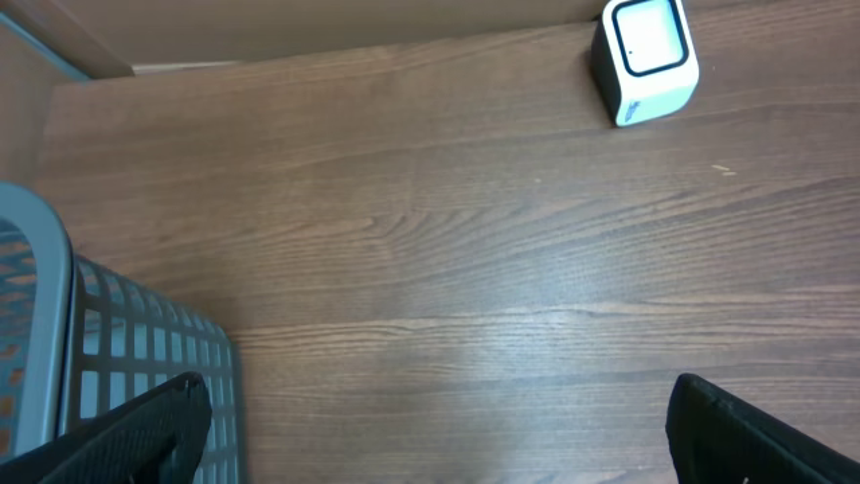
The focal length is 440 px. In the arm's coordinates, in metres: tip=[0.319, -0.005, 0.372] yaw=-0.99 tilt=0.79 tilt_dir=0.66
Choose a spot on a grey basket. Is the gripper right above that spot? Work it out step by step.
Grey basket: at (100, 336)
Where the gripper would land: (458, 393)
Error right in the picture ≈ -0.220 m
Error up in the picture ≈ 0.029 m
Picture right, in the arm's axes = (cos(yaw), sin(yaw)) = (cos(-0.99), sin(-0.99)) = (0.549, -0.836)
Picture up, in the arm's axes = (-sin(yaw), cos(yaw)) = (0.836, 0.549)
Move = error right · picture right + error up · picture up = -0.220 · (0.549, -0.836) + 0.029 · (0.836, 0.549) = (-0.097, 0.200) m
Goal = tip + move = (0.319, -0.005) + (-0.097, 0.200) = (0.222, 0.195) m
Length of the move = √((-0.097)² + 0.200²) = 0.222 m
Lined up (within 0.02 m)? 0.222 ≥ 0.02, so no
